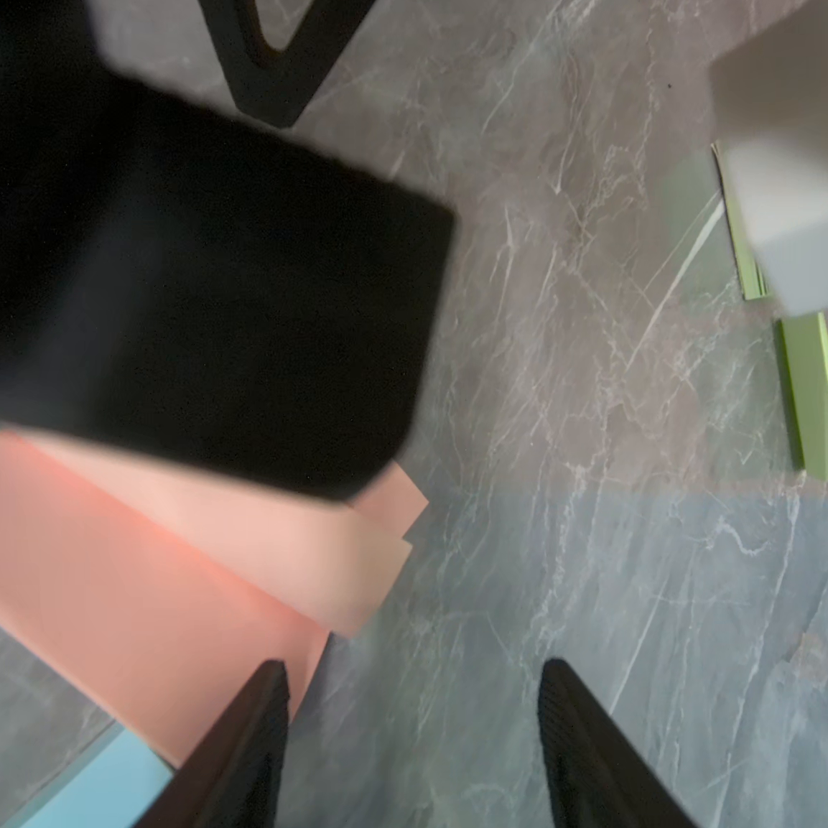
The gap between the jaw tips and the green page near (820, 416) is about 256 mm.
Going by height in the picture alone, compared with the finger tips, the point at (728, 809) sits lower.
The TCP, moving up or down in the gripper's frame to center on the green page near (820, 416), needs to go 24 mm down.
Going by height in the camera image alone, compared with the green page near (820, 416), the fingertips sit lower.
